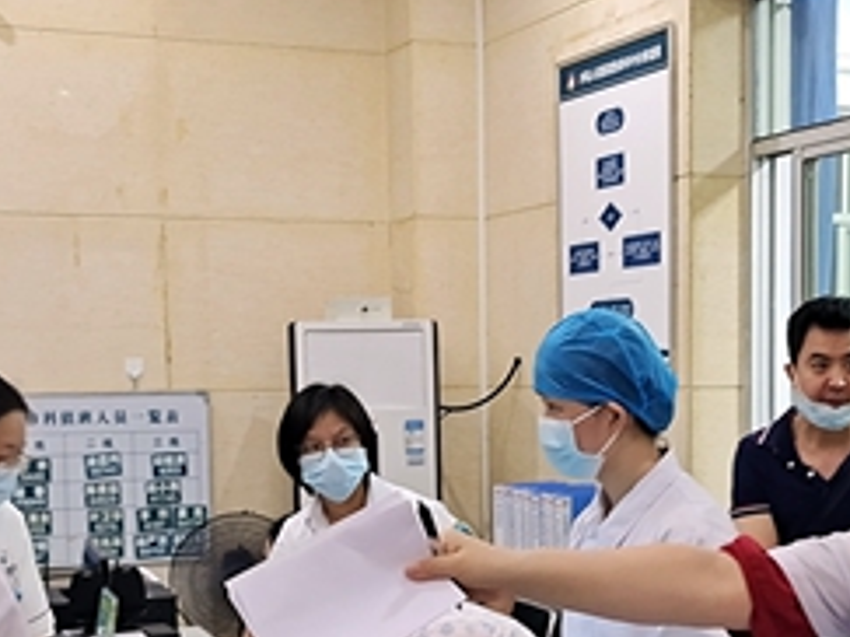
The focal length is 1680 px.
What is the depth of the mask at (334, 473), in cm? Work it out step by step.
Edges: (299, 470), (370, 470)
Actual size: about 13.0 cm
Size in the image = 370 - 299 = 71 px
Depth = focal length * actual size / size in the image = 1680 * 13.0 / 71 = 307.6 cm
